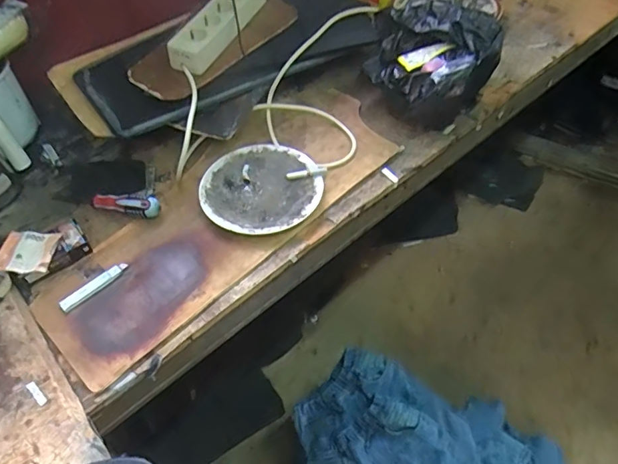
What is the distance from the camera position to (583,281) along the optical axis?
4.947 ft

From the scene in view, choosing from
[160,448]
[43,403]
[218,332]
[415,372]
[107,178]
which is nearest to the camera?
[43,403]

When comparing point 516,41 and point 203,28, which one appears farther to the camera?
point 516,41

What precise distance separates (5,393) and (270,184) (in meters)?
0.41

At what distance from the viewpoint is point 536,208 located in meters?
1.67

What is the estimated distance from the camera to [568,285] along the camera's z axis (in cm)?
149.7

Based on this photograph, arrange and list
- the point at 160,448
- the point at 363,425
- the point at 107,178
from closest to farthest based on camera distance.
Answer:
the point at 107,178
the point at 363,425
the point at 160,448

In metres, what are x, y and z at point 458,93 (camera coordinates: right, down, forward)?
(0.215, -0.201, 0.722)

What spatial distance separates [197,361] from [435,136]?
490 millimetres

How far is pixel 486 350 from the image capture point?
4.589 feet

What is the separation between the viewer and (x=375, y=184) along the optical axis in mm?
717

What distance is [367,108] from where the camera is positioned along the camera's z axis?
0.82 meters

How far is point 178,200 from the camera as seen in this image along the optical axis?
701 mm

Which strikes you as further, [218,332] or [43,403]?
[218,332]

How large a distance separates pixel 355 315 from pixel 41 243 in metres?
0.99

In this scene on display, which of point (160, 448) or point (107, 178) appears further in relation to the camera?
point (160, 448)

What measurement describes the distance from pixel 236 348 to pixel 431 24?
2.900 feet

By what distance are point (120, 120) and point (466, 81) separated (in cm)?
49.8

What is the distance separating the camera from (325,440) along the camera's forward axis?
1036mm

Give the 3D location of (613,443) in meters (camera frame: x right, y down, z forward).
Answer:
(0.736, 0.513, 1.236)

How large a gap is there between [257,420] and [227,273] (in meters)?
0.77

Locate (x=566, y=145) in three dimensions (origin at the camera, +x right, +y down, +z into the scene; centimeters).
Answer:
(90.9, -30.7, 179.9)

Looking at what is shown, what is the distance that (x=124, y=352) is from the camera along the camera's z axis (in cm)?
55.1
